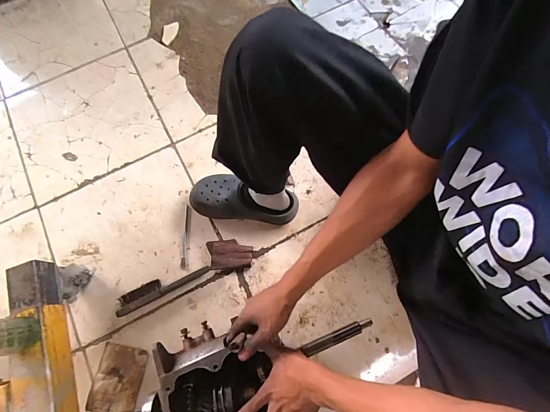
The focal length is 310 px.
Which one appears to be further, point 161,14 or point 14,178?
point 161,14

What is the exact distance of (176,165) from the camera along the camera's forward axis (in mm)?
859

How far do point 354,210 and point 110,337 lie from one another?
67.6 cm

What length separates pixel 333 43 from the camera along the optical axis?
343 millimetres

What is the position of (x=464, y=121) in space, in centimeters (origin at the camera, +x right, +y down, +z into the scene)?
(16.3, -7.3, 26.3)

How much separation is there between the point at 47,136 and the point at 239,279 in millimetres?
719

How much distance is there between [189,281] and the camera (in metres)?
0.755

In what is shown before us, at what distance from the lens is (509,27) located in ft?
0.658

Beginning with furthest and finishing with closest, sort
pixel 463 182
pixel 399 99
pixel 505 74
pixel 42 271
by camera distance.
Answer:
pixel 42 271, pixel 399 99, pixel 463 182, pixel 505 74

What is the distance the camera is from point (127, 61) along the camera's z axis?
977mm

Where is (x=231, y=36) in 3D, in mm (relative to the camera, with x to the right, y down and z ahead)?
(-147, -568, 1027)

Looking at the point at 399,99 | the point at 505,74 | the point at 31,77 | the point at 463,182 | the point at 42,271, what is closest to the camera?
the point at 505,74

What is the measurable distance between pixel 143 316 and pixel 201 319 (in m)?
0.141

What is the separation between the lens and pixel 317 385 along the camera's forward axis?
40.8cm

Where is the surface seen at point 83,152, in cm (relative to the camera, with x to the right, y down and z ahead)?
(-55.6, -15.7, 88.7)

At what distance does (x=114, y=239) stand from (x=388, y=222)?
27.81 inches

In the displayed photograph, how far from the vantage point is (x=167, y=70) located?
960 millimetres

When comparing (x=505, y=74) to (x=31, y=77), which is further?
(x=31, y=77)

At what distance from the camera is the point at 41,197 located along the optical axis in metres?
0.845

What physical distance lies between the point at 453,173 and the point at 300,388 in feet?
1.146

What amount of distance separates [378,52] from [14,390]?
1193 mm

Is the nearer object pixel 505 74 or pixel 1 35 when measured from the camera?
pixel 505 74

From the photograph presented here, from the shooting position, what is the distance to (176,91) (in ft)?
3.045
